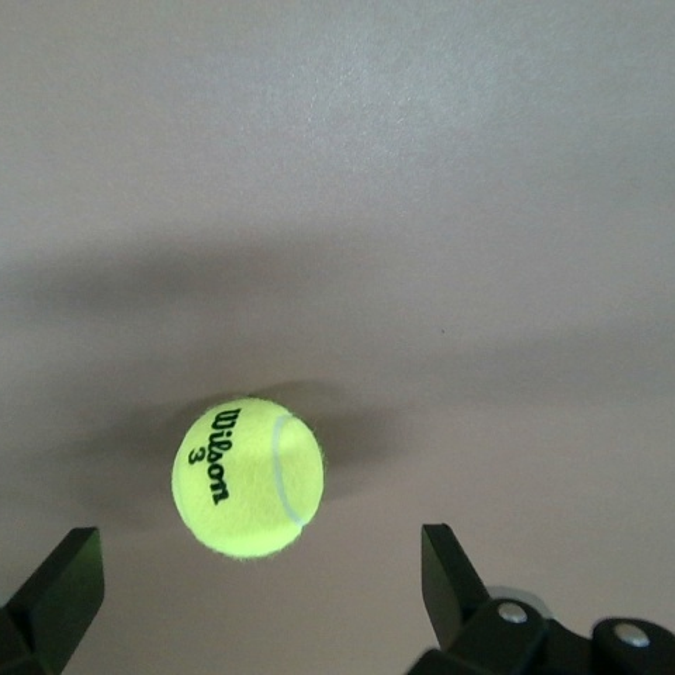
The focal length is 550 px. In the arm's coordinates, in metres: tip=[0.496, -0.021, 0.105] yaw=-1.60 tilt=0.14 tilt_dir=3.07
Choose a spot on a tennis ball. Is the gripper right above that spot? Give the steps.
Tennis ball: at (246, 481)
Going straight down, the gripper lands at: (272, 436)
Gap right in the image ≈ -0.010 m
Gap up in the image ≈ -0.012 m
Image right, in the arm's axes = (cos(yaw), sin(yaw)) = (cos(-1.60), sin(-1.60)) = (-0.029, -1.000)
Image up, in the arm's axes = (-sin(yaw), cos(yaw)) = (1.000, -0.029)
Move = gap right × image right + gap up × image up = -0.010 × (-0.029, -1.000) + (-0.012) × (1.000, -0.029) = (-0.012, 0.010) m
Target = tip + move = (0.496, -0.021) + (-0.012, 0.010) = (0.484, -0.011) m
Length of the move = √((-0.012)² + 0.010²) = 0.016 m
Lined up (within 0.02 m)? 0.016 < 0.02, so yes
